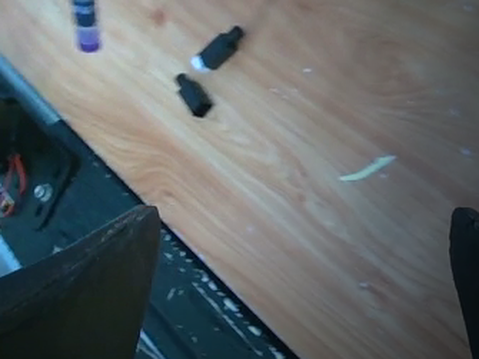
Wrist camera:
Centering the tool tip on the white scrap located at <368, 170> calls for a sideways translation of 3.9 centimetres to the right.
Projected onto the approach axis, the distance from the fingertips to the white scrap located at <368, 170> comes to 10.5 centimetres.
